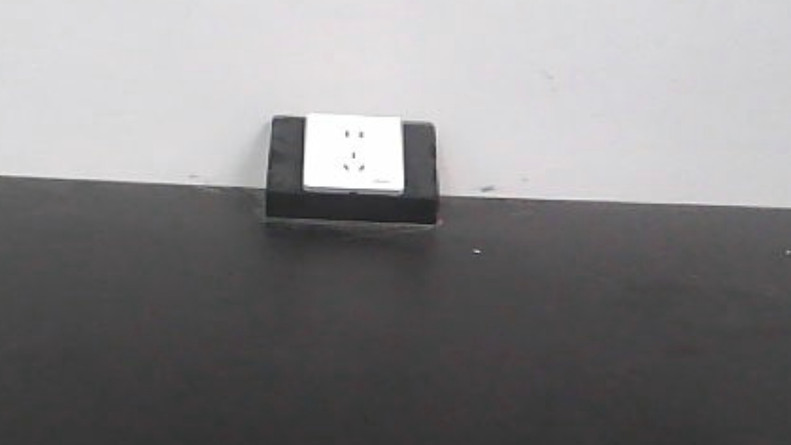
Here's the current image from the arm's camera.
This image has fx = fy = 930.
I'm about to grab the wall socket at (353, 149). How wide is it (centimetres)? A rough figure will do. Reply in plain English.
Somewhere near 8 cm.
